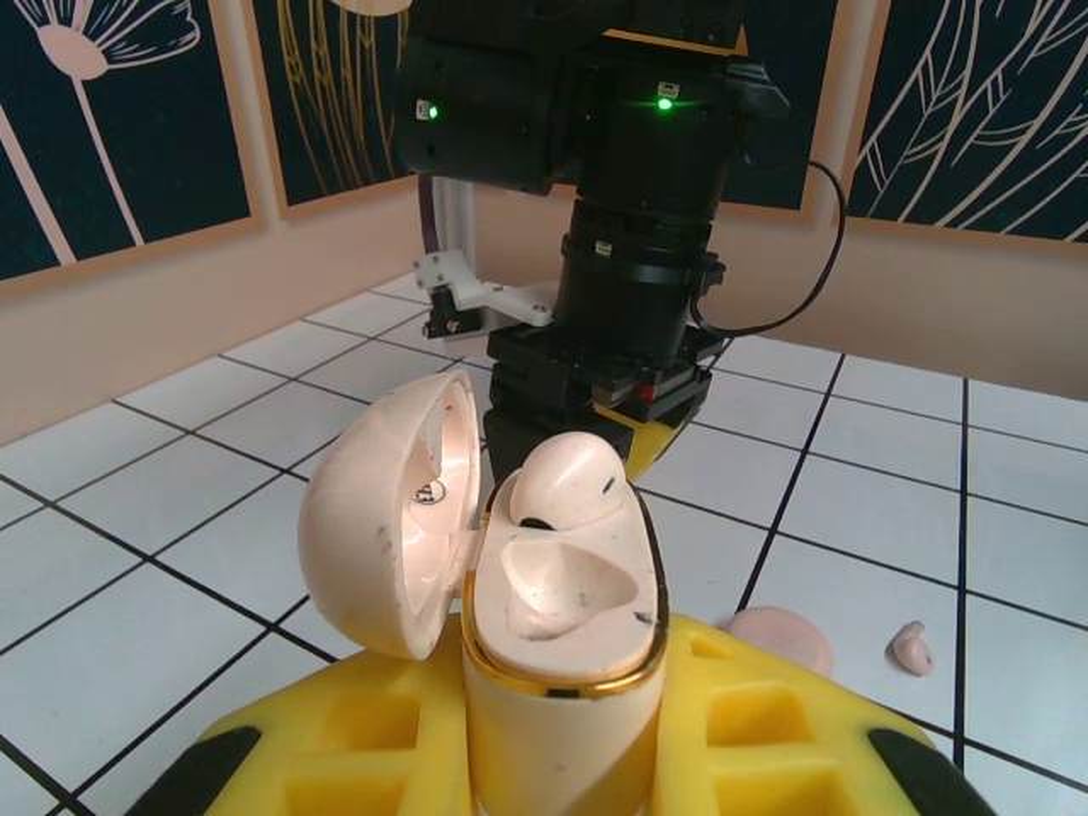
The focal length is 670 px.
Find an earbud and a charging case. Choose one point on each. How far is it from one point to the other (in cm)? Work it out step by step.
Earbud: at (572, 480), depth ≈ 8.9 cm
Charging case: at (565, 607), depth ≈ 7.7 cm
Gap across the image ≈ 1.3 cm
Depth gap = 8.9 - 7.7 = 1.2 cm
Straight-line distance = √(gap across the image² + depth gap²) = √(1.3² + 1.2²) = 1.8 cm
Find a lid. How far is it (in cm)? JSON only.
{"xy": [386, 539], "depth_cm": 6.2}
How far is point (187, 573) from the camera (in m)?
0.37
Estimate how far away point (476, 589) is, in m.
0.07
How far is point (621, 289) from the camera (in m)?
0.26
